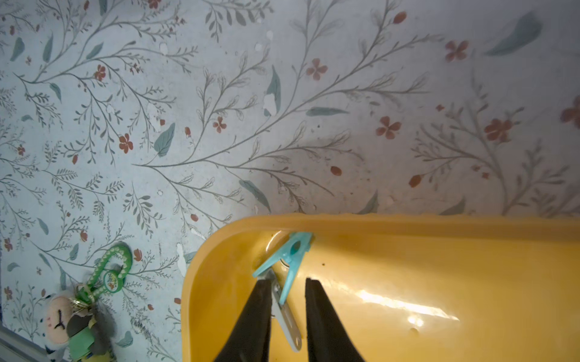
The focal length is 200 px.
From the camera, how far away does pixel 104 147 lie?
0.701 feet

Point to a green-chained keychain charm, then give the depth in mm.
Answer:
[110, 276], 206 mm

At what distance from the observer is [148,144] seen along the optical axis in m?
0.197

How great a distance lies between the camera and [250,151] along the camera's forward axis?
0.542ft

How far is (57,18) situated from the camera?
0.231 m

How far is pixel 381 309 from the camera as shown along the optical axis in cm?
13.7

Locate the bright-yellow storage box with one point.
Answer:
(408, 222)

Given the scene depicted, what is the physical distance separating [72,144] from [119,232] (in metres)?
0.113

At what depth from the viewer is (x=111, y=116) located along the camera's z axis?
0.210 metres

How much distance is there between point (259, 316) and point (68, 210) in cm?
29.1

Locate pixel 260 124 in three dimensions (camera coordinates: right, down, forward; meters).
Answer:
(-0.022, -0.039, 0.162)

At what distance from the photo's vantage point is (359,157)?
0.141 meters

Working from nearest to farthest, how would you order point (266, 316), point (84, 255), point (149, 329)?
point (266, 316) → point (149, 329) → point (84, 255)

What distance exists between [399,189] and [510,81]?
8.2cm

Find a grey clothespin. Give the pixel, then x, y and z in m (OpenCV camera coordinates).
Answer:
[287, 323], at (0.000, 0.098, 0.145)

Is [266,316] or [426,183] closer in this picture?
[266,316]

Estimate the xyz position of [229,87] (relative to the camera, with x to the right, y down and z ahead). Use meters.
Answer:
(-0.049, -0.070, 0.169)

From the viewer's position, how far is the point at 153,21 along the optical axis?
0.194m

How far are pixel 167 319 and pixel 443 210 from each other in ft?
0.823

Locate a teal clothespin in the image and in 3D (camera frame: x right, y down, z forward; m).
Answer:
(290,253), at (0.002, 0.050, 0.142)

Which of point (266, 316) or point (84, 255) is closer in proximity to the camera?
point (266, 316)
